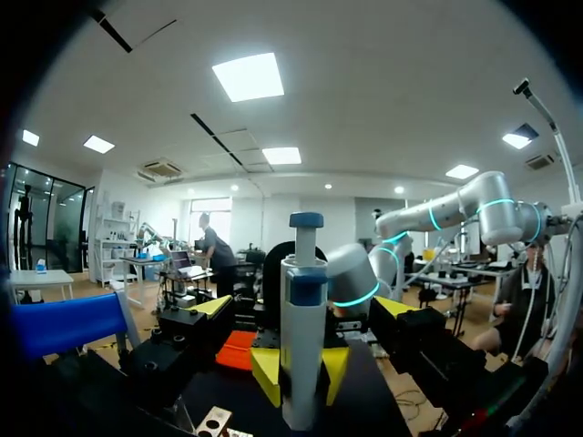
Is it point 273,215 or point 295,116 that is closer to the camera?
point 295,116

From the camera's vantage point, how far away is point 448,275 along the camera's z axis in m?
1.93

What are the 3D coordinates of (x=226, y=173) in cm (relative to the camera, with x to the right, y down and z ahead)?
(-164.3, -120.5, 393.1)

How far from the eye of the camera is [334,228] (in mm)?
5365

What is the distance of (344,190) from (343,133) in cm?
253.5

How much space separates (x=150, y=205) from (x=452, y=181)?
7.91 meters

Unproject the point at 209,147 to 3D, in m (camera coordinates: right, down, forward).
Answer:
(-1.477, -1.304, 2.706)

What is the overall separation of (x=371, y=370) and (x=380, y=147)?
9.916ft

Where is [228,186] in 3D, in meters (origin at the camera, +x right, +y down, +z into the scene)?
(-1.800, -1.038, 4.485)

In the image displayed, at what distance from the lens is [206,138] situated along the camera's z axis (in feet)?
7.92

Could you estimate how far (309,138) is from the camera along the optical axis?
8.620ft

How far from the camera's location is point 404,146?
254.6 cm

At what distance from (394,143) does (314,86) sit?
1635 mm

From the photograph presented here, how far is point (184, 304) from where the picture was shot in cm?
212.8

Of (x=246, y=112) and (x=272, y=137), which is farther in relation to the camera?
(x=272, y=137)

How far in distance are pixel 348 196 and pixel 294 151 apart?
9.382 feet

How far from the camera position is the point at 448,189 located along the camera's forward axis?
3926 mm

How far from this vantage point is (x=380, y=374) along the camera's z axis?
40.4 centimetres

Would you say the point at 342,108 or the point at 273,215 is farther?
the point at 273,215

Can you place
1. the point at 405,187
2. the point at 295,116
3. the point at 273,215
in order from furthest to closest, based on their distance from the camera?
1. the point at 273,215
2. the point at 405,187
3. the point at 295,116

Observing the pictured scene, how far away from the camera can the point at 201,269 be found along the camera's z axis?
85.91 inches

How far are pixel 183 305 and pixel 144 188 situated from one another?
3.76 meters

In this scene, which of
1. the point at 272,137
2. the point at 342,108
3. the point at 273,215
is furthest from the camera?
the point at 273,215
